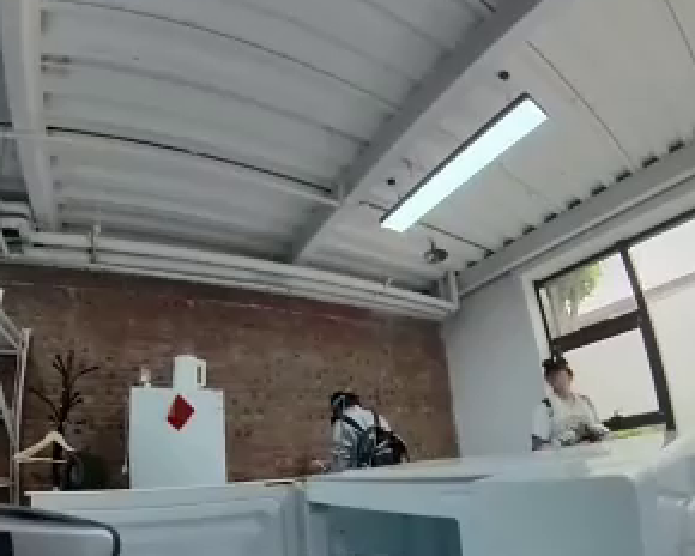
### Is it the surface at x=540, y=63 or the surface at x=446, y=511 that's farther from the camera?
The surface at x=540, y=63.

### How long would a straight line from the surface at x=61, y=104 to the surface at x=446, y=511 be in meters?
About 2.37 m.

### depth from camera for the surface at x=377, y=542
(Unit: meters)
About 0.42 m.

